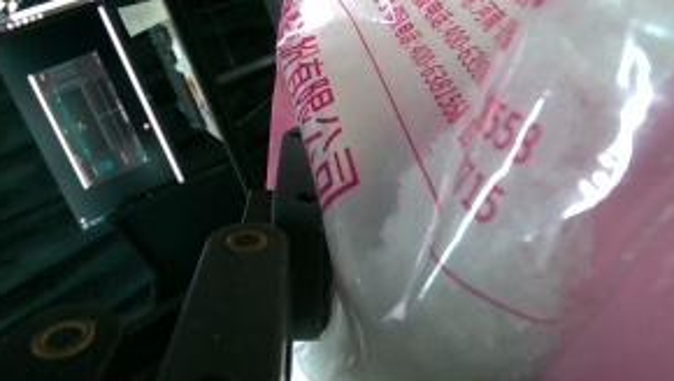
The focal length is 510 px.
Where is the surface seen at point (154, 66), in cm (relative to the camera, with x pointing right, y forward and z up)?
(-64.0, 174.3, 43.7)

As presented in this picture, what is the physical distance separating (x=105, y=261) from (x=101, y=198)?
68.3 cm

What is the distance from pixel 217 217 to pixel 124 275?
820 mm

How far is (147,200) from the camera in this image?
1.862 meters

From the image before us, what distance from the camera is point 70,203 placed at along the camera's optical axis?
1.817 meters

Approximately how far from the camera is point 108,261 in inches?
94.47

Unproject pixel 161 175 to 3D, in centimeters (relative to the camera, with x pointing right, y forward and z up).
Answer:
(-65.1, 186.3, 5.7)

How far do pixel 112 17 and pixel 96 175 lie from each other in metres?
0.558

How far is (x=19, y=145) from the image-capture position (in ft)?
6.987

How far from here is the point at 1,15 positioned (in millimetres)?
1576

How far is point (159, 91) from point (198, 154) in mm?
277

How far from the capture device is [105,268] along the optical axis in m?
2.405

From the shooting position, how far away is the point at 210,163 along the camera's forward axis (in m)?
1.924

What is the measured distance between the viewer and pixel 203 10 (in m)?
1.801

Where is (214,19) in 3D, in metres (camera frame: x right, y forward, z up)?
(-0.448, 1.818, 0.627)

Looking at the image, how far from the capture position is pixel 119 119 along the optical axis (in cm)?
175.5

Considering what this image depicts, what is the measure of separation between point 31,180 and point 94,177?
593 millimetres
